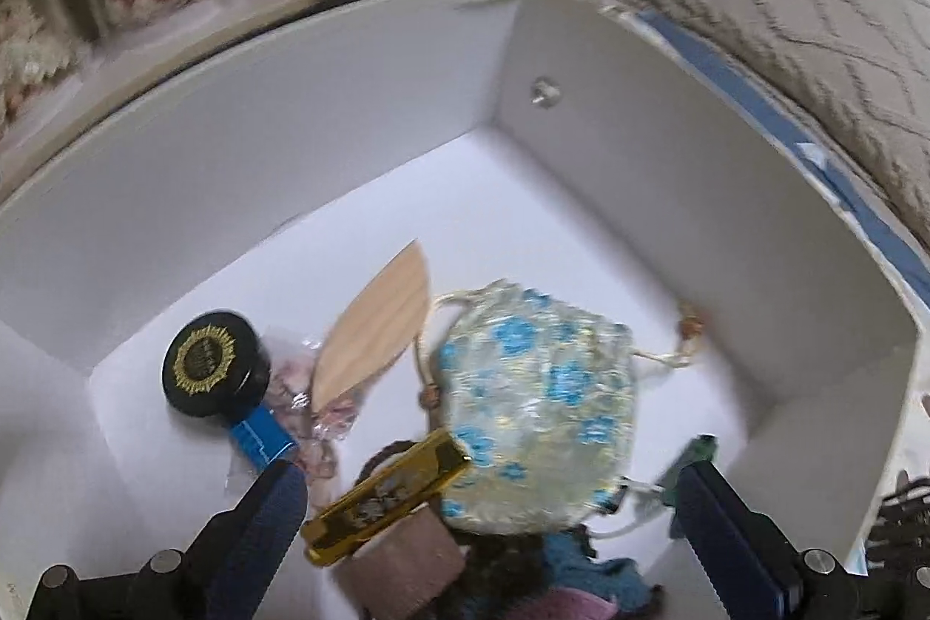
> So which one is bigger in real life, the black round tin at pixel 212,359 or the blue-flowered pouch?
blue-flowered pouch
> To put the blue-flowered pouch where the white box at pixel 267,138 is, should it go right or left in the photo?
left
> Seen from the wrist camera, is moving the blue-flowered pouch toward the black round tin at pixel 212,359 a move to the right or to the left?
left
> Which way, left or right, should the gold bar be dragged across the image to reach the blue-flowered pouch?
right
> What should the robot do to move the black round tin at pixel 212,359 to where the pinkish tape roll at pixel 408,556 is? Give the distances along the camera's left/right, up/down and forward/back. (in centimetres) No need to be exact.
8 right, 7 down, 2 back
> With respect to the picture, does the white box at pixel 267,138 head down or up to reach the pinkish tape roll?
down
